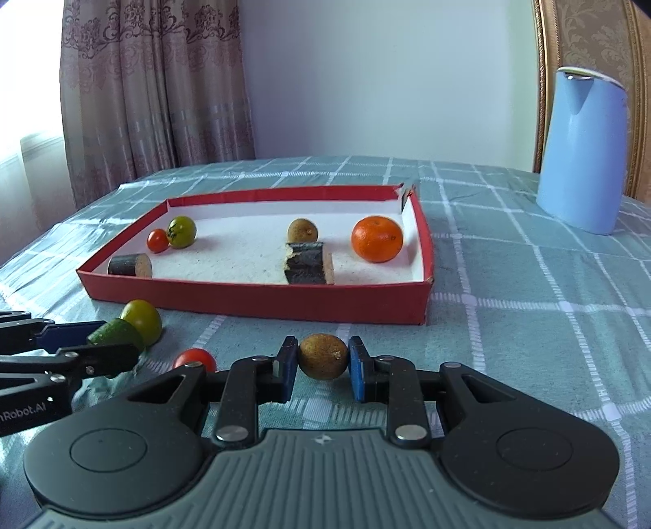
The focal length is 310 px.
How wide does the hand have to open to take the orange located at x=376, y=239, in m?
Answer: 0.046 m
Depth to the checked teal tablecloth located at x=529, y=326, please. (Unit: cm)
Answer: 18.2 cm
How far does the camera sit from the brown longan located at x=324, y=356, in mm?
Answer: 129 mm
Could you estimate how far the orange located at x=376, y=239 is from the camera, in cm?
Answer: 25.2 cm
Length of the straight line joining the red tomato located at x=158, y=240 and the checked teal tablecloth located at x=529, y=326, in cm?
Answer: 36.5 cm
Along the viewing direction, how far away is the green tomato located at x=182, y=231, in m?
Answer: 0.303 m
